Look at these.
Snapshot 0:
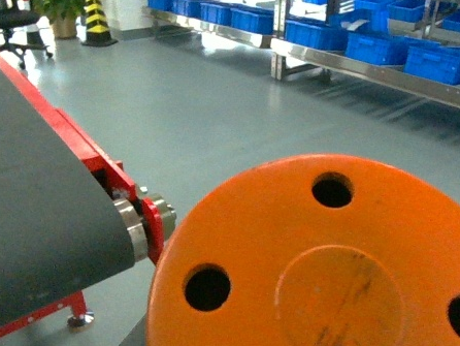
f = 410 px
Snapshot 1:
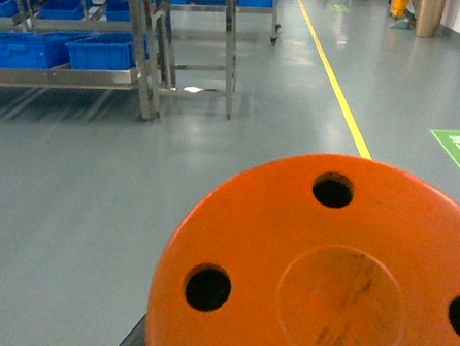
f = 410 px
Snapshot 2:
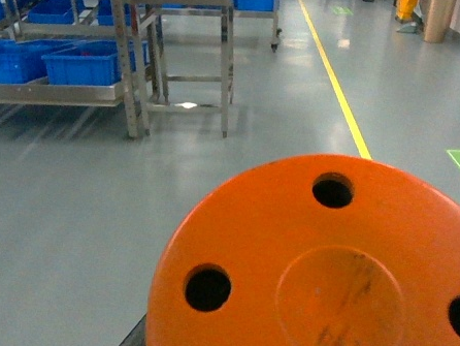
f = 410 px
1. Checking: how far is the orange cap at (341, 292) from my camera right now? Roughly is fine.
7 cm.
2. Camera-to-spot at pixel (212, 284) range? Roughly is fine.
8 cm.
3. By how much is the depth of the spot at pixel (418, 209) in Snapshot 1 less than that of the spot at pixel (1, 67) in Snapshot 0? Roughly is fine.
90 cm.
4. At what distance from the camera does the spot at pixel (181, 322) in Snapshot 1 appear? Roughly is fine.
7 cm.
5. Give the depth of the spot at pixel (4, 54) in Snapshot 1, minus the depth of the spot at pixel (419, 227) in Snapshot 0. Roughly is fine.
239 cm.
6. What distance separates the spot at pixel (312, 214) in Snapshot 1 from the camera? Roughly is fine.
8 cm.
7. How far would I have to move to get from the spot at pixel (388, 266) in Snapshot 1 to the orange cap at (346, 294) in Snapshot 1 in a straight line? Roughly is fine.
1 cm.
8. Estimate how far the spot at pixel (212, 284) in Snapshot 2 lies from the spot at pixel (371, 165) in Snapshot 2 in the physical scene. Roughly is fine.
4 cm.
